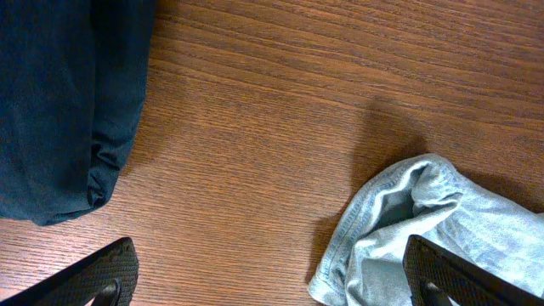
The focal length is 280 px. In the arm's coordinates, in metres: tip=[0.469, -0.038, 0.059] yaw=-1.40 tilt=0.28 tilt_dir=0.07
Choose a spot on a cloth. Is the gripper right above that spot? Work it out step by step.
Cloth: pixel (420, 200)
Spot straight below the gripper: (268, 191)
Offset right in the image ≈ 0.083 m
Offset up in the image ≈ -0.001 m
Image right, in the arm's axes = (cos(yaw), sin(yaw)) = (cos(-1.40), sin(-1.40)) = (0.170, -0.985)
Image up, in the arm's axes = (-sin(yaw), cos(yaw)) = (0.985, 0.170)
Move = offset right × image right + offset up × image up = 0.083 × (0.170, -0.985) + (-0.001) × (0.985, 0.170) = (0.013, -0.082) m
Target = tip + move = (0.469, -0.038) + (0.013, -0.082) = (0.482, -0.120) m
Distance to move = √(0.013² + (-0.082)²) = 0.083 m
Lined up (within 0.02 m)? 0.083 ≥ 0.02, so no
